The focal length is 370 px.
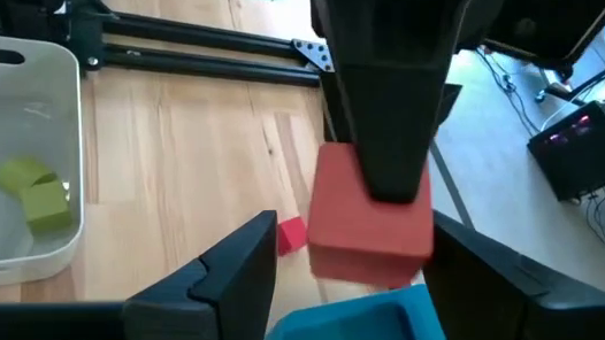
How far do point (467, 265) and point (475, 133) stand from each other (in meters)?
2.535

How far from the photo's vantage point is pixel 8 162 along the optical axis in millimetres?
341

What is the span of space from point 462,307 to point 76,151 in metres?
0.354

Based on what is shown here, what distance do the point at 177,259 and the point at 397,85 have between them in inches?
12.86

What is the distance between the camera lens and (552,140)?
244.9 centimetres

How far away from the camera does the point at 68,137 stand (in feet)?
1.245

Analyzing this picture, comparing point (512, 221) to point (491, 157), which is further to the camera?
point (491, 157)

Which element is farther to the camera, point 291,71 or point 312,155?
point 291,71

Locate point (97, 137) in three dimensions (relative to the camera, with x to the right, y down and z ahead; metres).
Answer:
(-0.215, -0.035, 0.396)

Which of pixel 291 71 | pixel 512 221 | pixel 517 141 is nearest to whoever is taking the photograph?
pixel 291 71

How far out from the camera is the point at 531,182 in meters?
2.365

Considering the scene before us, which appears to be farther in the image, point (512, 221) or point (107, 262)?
point (512, 221)

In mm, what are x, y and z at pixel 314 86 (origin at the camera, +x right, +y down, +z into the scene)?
(20, -131, 580)

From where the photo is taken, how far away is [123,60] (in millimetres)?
444

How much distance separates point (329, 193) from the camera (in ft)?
0.313

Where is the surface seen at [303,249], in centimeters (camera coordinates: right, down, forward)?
(0.1, 9.2, 43.4)

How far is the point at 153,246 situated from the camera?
369 mm

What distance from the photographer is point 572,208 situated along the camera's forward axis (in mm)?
2426

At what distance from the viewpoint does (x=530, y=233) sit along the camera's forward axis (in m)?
2.092

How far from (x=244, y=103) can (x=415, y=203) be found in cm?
43.7

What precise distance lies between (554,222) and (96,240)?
261.8cm

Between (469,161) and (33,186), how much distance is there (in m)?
2.215

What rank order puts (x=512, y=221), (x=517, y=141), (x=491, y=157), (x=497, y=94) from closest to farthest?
(x=512, y=221)
(x=491, y=157)
(x=517, y=141)
(x=497, y=94)
